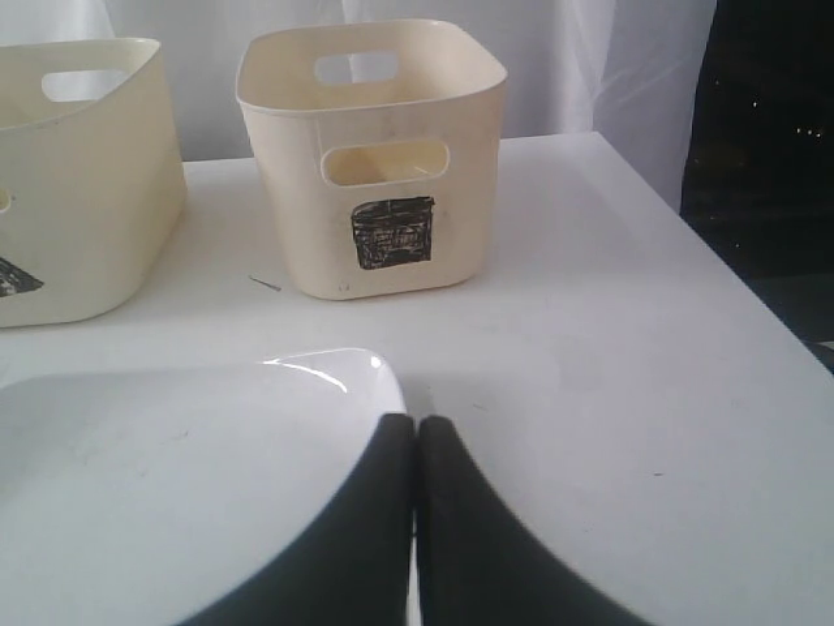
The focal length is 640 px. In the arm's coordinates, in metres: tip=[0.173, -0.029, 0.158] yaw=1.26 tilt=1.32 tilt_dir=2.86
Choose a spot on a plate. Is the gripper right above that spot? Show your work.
Plate: pixel (154, 488)
Spot straight below the gripper: below the image
Error right in the image ≈ -0.146 m
Error up in the image ≈ 0.131 m
Image right, in the arm's axes = (cos(yaw), sin(yaw)) = (cos(1.26), sin(1.26)) = (0.306, 0.952)
Image up, in the arm's axes = (-sin(yaw), cos(yaw)) = (-0.952, 0.306)
Move = error right × image right + error up × image up = -0.146 × (0.306, 0.952) + 0.131 × (-0.952, 0.306) = (-0.169, -0.099) m
Target = tip + move = (0.173, -0.029) + (-0.169, -0.099) = (0.004, -0.128) m
Length of the move = √((-0.169)² + (-0.099)²) = 0.196 m
Lined up (within 0.02 m)? 0.196 ≥ 0.02, so no
